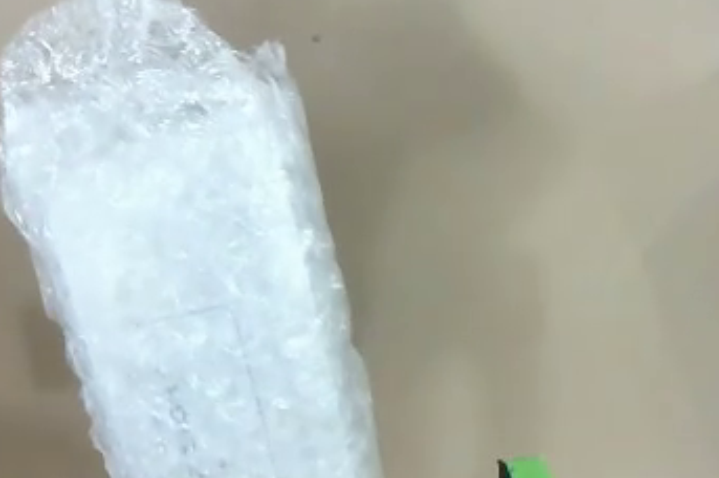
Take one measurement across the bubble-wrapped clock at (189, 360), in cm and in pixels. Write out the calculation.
Physical size ~ 5.6 cm
Endpoints: (81, 385), (349, 324)
Size in pixels = sqrt((349 - 81)**2 + (385 - 324)**2) = 275 px
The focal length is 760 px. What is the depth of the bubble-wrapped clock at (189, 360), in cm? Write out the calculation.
Depth = focal length * physical size / size in pixels = 760 * 5.6 / 275 = 15.5 cm
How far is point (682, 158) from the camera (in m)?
0.210
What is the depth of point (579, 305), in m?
0.224
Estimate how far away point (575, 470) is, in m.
0.240
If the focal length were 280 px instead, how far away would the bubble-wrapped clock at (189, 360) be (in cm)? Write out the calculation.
Depth = focal length * physical size / size in pixels = 280 * 5.6 / 275 = 5.7 cm
